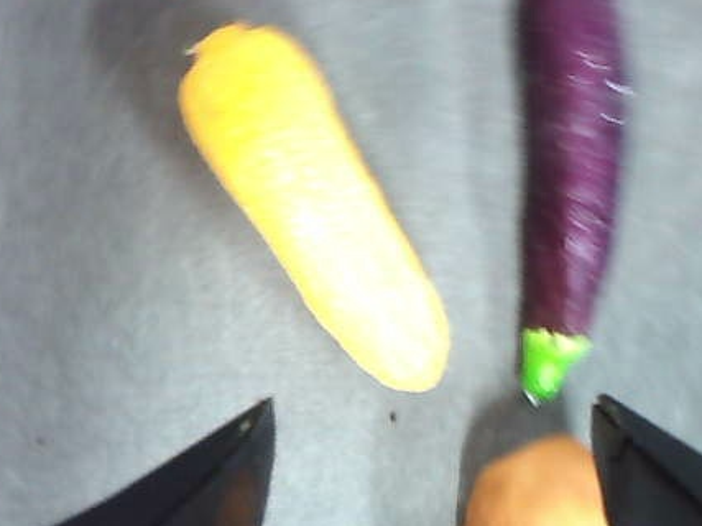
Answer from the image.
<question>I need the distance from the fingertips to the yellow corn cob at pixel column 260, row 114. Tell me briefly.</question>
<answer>approx 13.3 centimeters</answer>
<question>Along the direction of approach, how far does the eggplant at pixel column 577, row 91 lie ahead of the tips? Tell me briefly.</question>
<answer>About 17.3 centimeters, forward only.</answer>
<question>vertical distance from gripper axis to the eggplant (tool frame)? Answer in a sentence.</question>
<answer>You need 3.7 centimeters up.</answer>
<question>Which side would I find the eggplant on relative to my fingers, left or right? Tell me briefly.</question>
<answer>right</answer>
